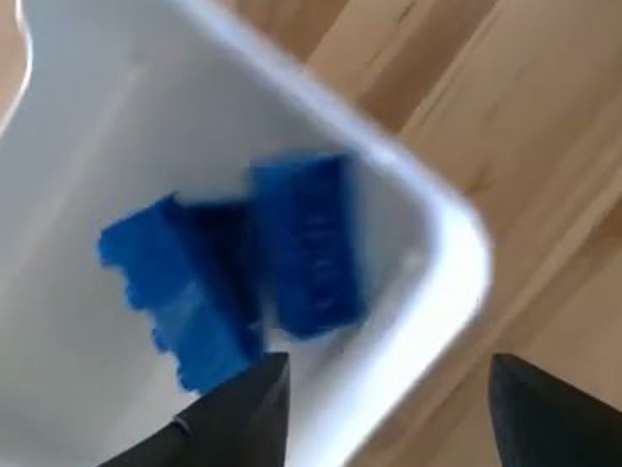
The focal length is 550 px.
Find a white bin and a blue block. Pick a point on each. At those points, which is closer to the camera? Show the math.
White bin: pixel (9, 385), depth ≈ 23.5 cm
Blue block: pixel (304, 198), depth ≈ 18.7 cm
Compare the depths: 18.7 < 23.5
Closer: blue block
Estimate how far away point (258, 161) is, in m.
0.211
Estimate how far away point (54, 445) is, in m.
0.243
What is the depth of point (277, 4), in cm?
19.7
